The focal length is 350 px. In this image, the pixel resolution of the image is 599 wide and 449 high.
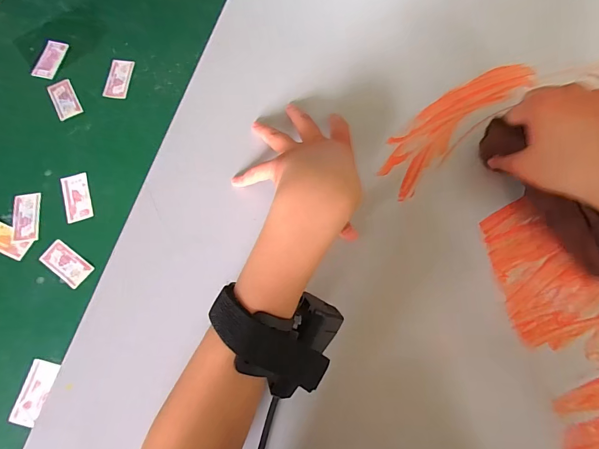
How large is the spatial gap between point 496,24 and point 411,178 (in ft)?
0.70

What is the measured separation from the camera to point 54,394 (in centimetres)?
26.8

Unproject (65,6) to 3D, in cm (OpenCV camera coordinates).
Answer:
(-88.7, -82.7, 129.2)

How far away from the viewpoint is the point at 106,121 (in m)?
1.14

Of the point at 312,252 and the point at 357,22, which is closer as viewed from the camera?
the point at 312,252

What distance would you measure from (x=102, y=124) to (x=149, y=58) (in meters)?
0.28

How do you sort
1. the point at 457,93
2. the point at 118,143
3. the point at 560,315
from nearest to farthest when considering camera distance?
the point at 560,315, the point at 457,93, the point at 118,143

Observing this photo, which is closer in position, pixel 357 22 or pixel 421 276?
pixel 421 276

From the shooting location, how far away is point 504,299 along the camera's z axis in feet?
0.97

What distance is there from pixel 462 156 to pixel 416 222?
8.1 centimetres

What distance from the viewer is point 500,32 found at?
1.269ft

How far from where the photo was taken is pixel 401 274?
298 millimetres

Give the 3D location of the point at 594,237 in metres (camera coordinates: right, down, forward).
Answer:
(0.231, 0.010, 0.281)

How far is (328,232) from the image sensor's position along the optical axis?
20.5cm

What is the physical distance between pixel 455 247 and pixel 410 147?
10.3cm

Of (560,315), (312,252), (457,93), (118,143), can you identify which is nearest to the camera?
(312,252)

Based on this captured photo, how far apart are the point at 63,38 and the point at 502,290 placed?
5.108ft

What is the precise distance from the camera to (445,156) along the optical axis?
1.092 ft

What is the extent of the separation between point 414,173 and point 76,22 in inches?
58.83

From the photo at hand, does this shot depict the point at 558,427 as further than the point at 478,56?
No

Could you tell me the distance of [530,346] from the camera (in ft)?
0.94

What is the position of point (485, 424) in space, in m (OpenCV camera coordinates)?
(0.142, 0.152, 0.271)

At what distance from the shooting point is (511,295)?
298mm
